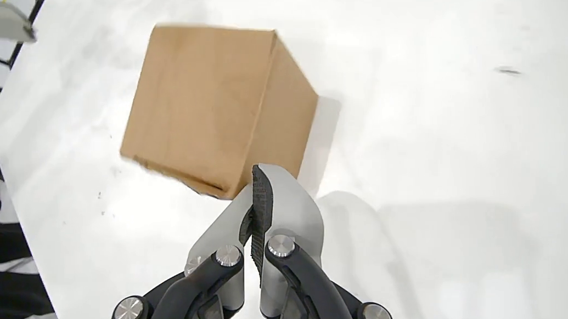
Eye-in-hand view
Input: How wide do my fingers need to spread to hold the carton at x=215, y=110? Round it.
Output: About 11 cm.
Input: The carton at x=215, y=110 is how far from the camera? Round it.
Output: About 13 cm.
